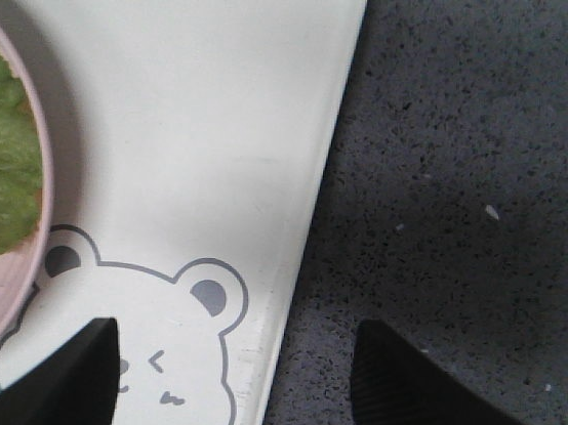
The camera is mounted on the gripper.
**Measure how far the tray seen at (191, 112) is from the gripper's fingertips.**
That's about 133 mm.

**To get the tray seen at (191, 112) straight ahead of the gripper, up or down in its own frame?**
Shift up.

